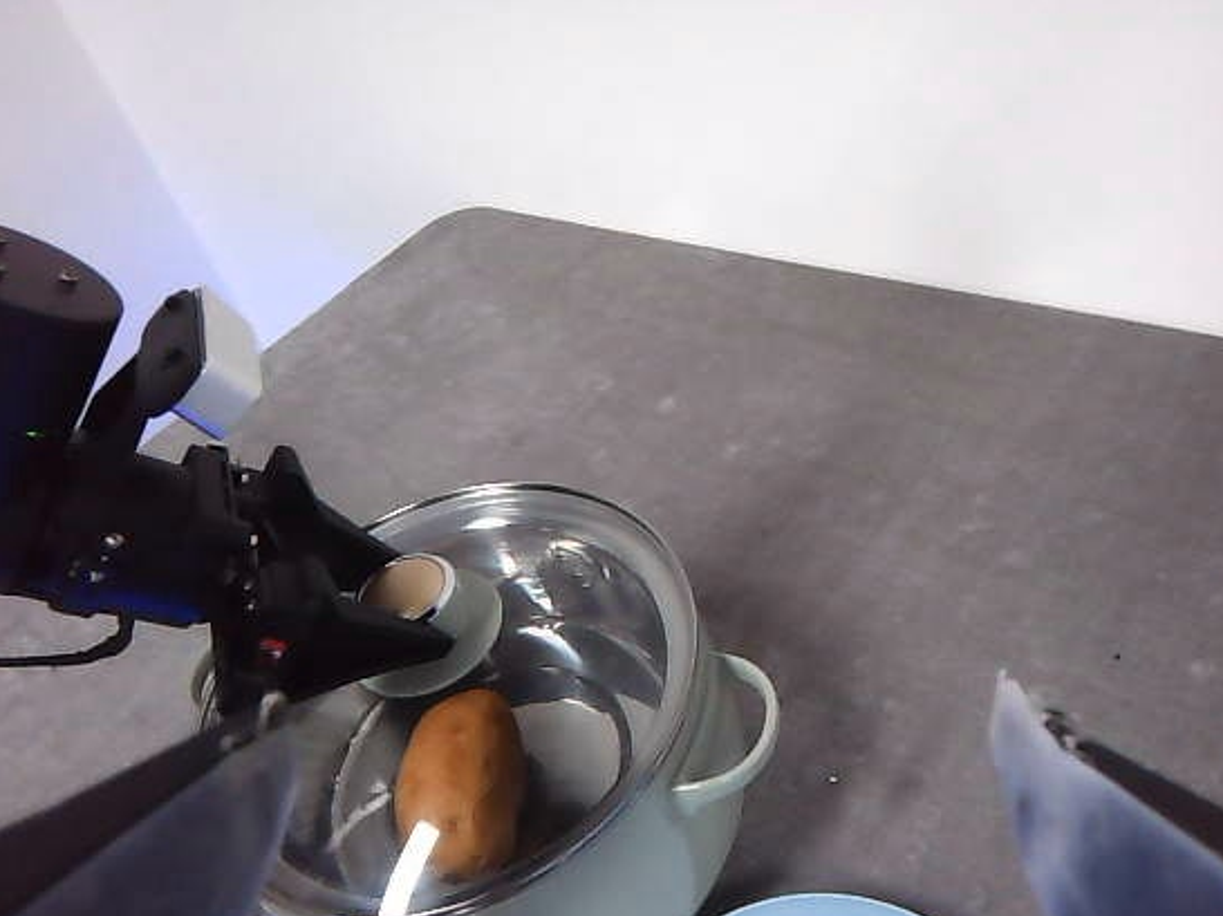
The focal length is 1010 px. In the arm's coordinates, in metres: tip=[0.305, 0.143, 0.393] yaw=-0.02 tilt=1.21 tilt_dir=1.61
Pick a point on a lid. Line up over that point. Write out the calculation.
Lid: pixel (572, 603)
Spot straight below the gripper: below the picture
Error right in the picture: about -0.091 m
Error up in the picture: about 0.303 m
Picture right, in the arm's axes = (cos(yaw), sin(yaw)) = (cos(-0.02), sin(-0.02)) = (1.000, -0.020)
Picture up, in the arm's axes = (-sin(yaw), cos(yaw)) = (0.020, 1.000)
Move = error right * picture right + error up * picture up = -0.091 * (1.000, -0.020) + 0.303 * (0.020, 1.000) = (-0.085, 0.305) m
New position = tip + move = (0.305, 0.143) + (-0.085, 0.305) = (0.220, 0.448) m
Distance to move = sqrt((-0.085)^2 + 0.305^2) = 0.317 m
Lined up before the move (within 0.02 m)? 0.317 >= 0.02, so no
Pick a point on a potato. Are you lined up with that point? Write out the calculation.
Potato: pixel (460, 780)
Spot straight below the gripper: below the picture
Error right in the picture: about -0.134 m
Error up in the picture: about 0.185 m
Picture right, in the arm's axes = (cos(yaw), sin(yaw)) = (cos(-0.02), sin(-0.02)) = (1.000, -0.020)
Picture up, in the arm's axes = (-sin(yaw), cos(yaw)) = (0.020, 1.000)
Move = error right * picture right + error up * picture up = -0.134 * (1.000, -0.020) + 0.185 * (0.020, 1.000) = (-0.130, 0.188) m
New position = tip + move = (0.305, 0.143) + (-0.130, 0.188) = (0.175, 0.331) m
Distance to move = sqrt((-0.130)^2 + 0.188^2) = 0.229 m
Lined up (within 0.02 m)? 0.229 >= 0.02, so no
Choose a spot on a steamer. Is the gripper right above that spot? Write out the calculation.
Steamer: pixel (594, 914)
Spot straight below the gripper: below the picture
Error right in the picture: about -0.070 m
Error up in the picture: about 0.124 m
Picture right, in the arm's axes = (cos(yaw), sin(yaw)) = (cos(-0.02), sin(-0.02)) = (1.000, -0.020)
Picture up, in the arm's axes = (-sin(yaw), cos(yaw)) = (0.020, 1.000)
Move = error right * picture right + error up * picture up = -0.070 * (1.000, -0.020) + 0.124 * (0.020, 1.000) = (-0.068, 0.125) m
New position = tip + move = (0.305, 0.143) + (-0.068, 0.125) = (0.237, 0.268) m
Distance to move = sqrt((-0.068)^2 + 0.125^2) = 0.142 m
Lined up (within 0.02 m)? 0.142 >= 0.02, so no
